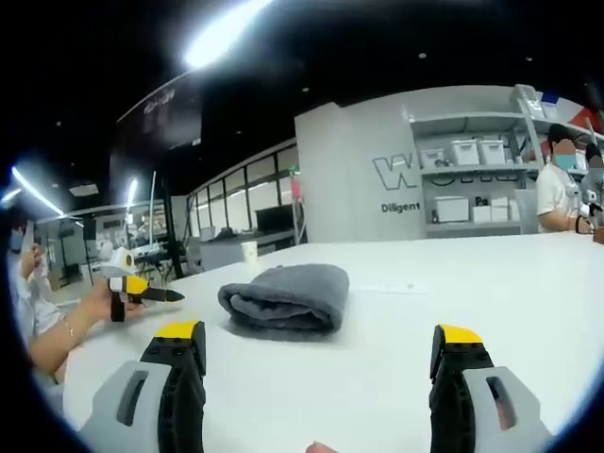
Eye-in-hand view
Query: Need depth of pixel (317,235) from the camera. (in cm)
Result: 294.9 centimeters
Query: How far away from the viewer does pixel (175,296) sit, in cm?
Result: 33.4 centimeters
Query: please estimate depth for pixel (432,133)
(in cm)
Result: 190.9 centimeters
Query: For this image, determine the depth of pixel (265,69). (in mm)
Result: 1735 millimeters
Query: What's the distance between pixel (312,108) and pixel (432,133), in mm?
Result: 1867 millimeters
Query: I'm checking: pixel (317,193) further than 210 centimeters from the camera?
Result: yes
